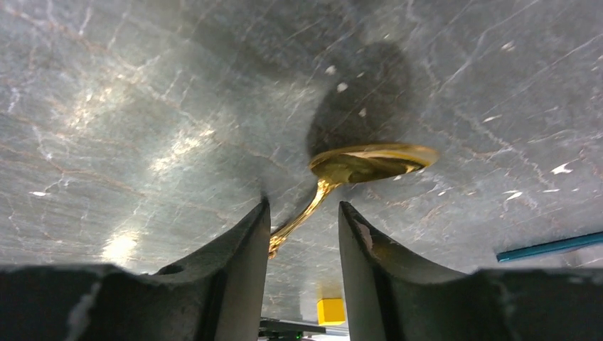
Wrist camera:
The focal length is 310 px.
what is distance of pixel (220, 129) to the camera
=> ~10.1 centimeters
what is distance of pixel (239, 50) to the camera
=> ~7.7 centimeters
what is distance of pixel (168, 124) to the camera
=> ~9.8 centimeters
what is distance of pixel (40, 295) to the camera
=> ~3.2 centimeters
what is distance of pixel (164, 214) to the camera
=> ~15.0 centimeters
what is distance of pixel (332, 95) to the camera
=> ~9.2 centimeters
